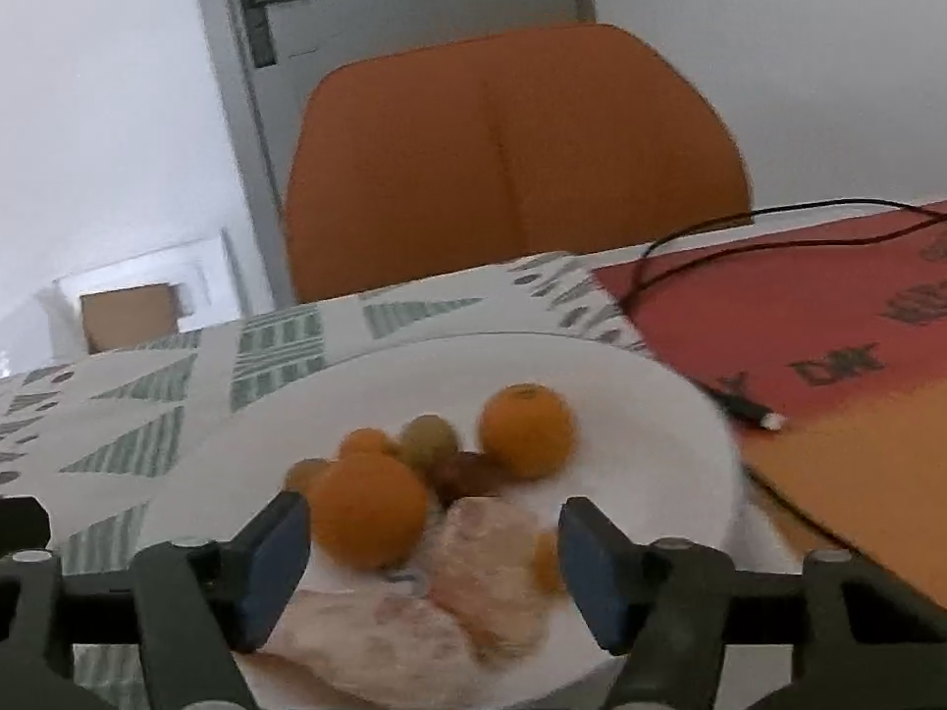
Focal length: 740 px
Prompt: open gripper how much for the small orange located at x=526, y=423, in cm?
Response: Around 3.7 centimetres.

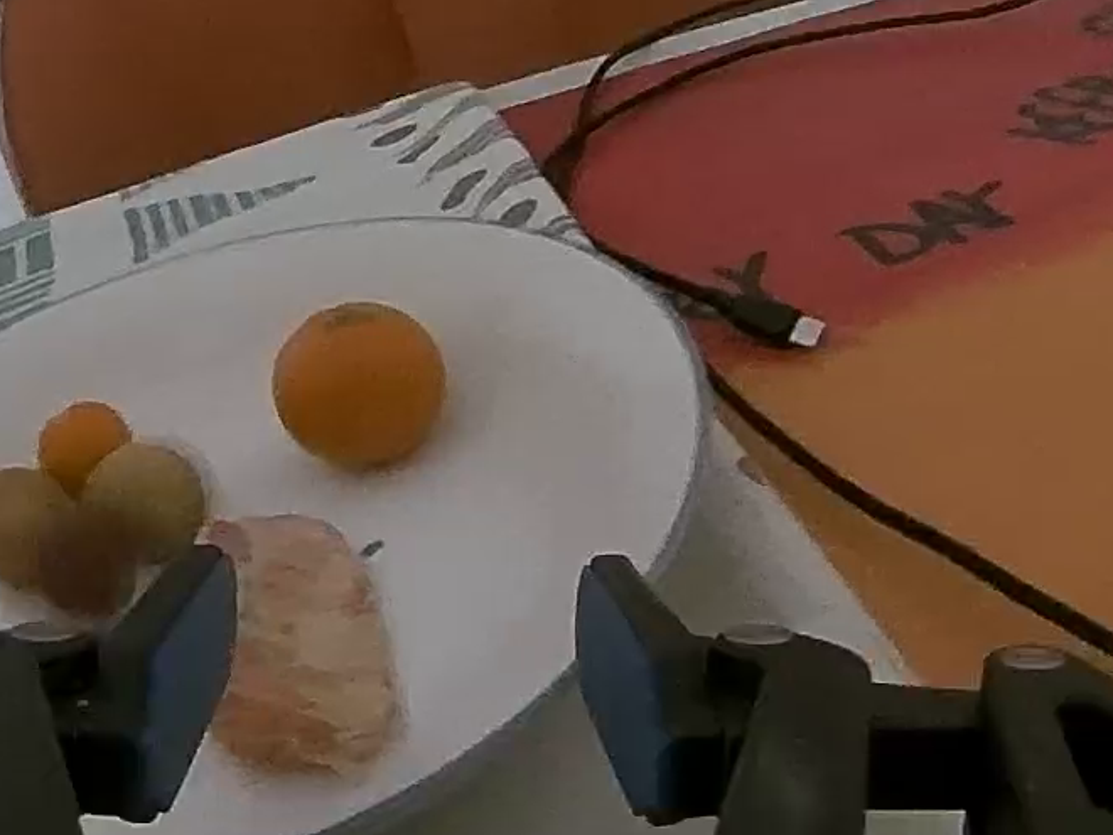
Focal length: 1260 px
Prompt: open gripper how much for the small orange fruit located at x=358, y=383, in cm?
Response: Around 3.8 centimetres.

